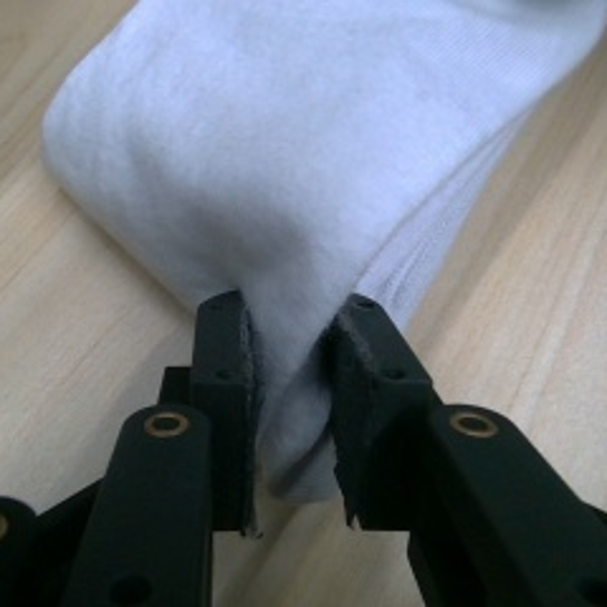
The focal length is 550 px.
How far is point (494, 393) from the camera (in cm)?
11.5
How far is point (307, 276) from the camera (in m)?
0.085
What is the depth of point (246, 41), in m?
0.096
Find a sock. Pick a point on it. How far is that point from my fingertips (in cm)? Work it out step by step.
Where the fingertips would meet: at (284, 340), depth ≈ 11.4 cm
Sock: at (269, 153), depth ≈ 9.3 cm
Ahead = object depth - fingertip depth = 9.3 - 11.4 = -2.1 cm
Right of the fingertips ≈ -0.4 cm
Down from the fingertips ≈ -3.3 cm
Total distance = sqrt(ahead^2 + right^2 + down^2) = sqrt((-2.1)^2 + (-0.4)^2 + (-3.3)^2) = 3.9 cm
